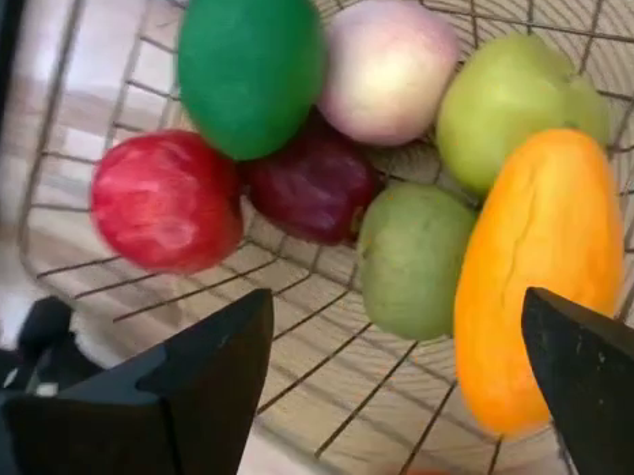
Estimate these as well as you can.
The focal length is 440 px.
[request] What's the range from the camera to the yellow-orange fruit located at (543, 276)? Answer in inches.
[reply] 5.7
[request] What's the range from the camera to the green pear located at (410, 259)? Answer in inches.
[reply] 7.8
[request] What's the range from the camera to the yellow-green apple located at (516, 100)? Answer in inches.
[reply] 7.1
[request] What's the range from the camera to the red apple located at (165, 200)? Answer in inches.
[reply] 8.3
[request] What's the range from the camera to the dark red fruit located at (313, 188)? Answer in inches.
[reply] 8.9
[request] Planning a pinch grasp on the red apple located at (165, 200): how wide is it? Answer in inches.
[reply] 2.8
